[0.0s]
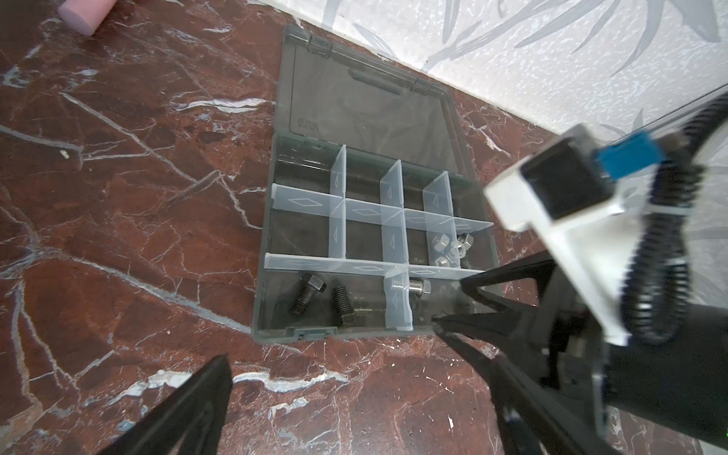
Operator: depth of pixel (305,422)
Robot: roughly 9.7 inches
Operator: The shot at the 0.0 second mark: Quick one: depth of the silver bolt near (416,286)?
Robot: roughly 12.4 inches
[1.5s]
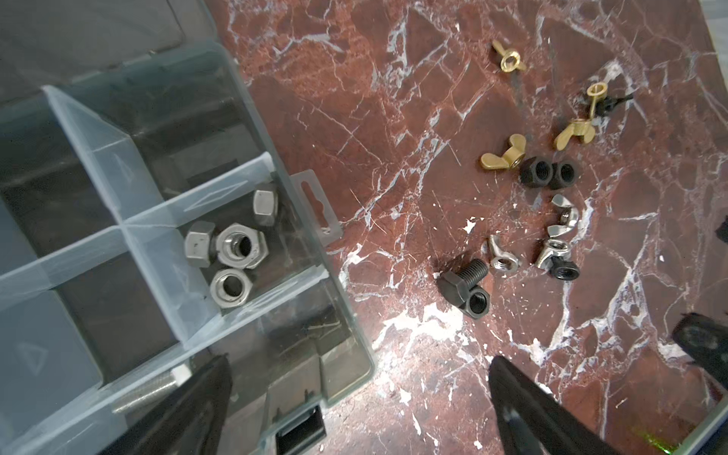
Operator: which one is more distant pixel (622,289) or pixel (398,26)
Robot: pixel (622,289)
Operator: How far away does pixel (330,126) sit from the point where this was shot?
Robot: roughly 7.8 inches
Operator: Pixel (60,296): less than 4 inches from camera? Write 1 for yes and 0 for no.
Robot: 0
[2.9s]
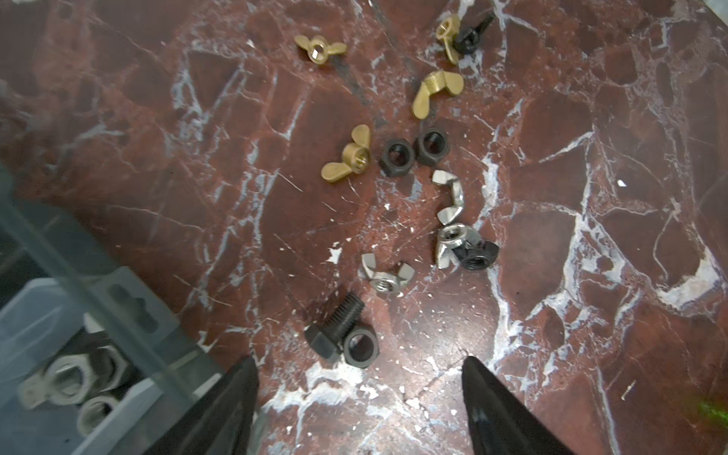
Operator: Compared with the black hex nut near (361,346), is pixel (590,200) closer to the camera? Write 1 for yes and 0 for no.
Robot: 0
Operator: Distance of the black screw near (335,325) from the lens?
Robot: roughly 6.4 inches
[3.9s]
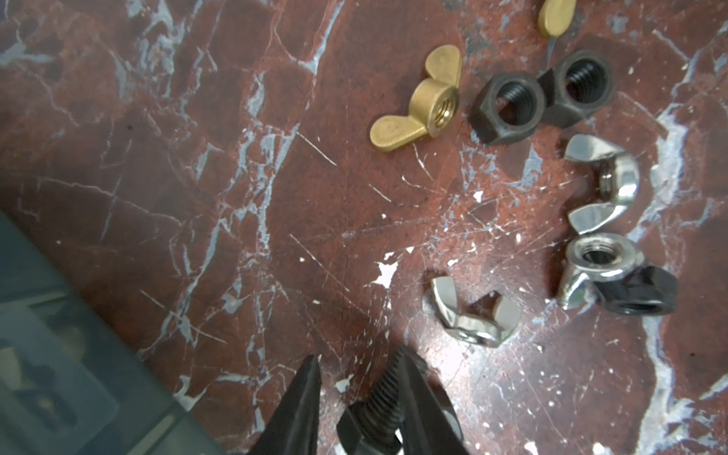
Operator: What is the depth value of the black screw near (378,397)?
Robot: roughly 3.8 inches
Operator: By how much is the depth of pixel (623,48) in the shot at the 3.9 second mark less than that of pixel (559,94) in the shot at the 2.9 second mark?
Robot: 4.1 inches
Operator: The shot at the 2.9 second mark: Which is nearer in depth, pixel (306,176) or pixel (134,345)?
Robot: pixel (134,345)
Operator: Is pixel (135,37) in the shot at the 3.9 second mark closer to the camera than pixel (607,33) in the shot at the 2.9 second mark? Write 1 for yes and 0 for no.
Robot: 1
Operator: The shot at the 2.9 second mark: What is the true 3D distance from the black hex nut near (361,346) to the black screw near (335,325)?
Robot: roughly 1.0 inches
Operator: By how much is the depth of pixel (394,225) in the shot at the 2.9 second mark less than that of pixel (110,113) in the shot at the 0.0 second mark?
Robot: 2.7 inches
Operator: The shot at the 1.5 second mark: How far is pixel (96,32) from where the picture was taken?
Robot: roughly 6.4 inches
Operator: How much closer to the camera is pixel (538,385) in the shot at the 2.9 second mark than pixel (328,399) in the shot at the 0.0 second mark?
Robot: 2.9 inches
